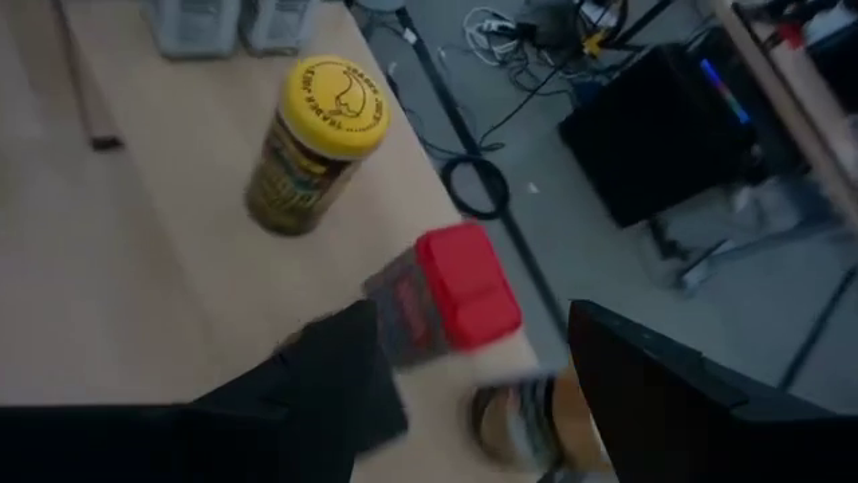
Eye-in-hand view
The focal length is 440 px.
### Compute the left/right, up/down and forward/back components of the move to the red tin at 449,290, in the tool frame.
0.003 metres to the left, then 0.043 metres down, then 0.101 metres forward

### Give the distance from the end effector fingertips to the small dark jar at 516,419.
about 0.156 metres

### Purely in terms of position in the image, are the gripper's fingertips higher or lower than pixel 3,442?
higher

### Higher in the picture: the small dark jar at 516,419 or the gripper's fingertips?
the gripper's fingertips

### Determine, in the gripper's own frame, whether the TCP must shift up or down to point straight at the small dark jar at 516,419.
down

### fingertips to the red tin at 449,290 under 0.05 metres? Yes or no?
no

